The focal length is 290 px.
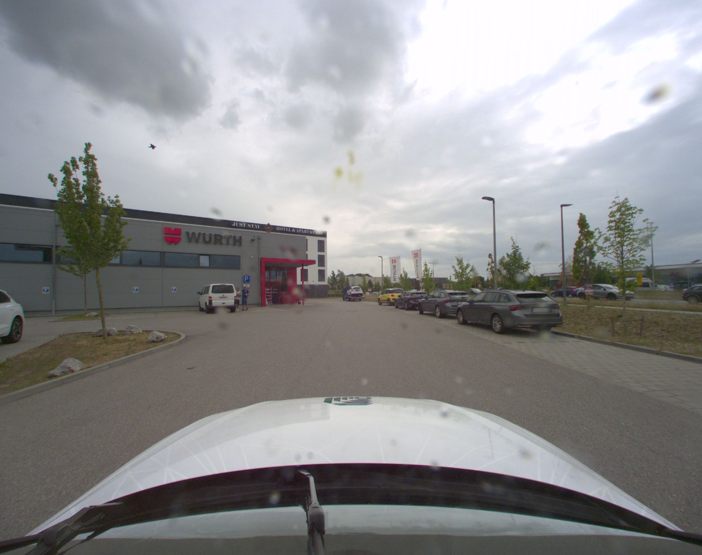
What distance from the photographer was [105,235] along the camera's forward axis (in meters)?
8.62

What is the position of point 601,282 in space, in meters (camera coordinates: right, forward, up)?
(41.77, 49.82, -0.95)

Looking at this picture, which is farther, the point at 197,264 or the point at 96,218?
the point at 197,264

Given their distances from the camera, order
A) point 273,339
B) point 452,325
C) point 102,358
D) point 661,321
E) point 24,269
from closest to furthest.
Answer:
1. point 102,358
2. point 273,339
3. point 452,325
4. point 661,321
5. point 24,269

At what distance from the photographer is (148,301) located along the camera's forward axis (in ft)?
70.1

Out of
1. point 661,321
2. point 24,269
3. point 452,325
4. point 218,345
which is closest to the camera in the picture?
point 218,345

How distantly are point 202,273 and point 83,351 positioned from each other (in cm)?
1730

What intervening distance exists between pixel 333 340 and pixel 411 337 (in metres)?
2.46

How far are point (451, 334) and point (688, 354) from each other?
5.11 meters

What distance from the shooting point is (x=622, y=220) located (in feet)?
41.6

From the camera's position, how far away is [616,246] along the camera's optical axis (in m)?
12.7

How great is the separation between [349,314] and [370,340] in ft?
32.2

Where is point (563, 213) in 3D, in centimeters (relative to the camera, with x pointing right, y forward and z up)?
(1497, 2117, 445)

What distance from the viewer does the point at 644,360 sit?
19.7 ft

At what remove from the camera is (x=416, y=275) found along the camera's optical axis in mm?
38730

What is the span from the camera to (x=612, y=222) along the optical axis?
12.5 meters

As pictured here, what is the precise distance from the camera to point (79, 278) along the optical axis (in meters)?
19.4

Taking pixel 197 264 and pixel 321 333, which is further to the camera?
pixel 197 264

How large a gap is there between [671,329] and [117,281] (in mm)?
31484

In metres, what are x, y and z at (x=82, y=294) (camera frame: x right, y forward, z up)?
(-18.34, 19.36, -1.16)

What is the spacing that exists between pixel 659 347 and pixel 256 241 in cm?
2542

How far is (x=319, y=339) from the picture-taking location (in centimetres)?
879

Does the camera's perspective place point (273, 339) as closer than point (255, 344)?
No
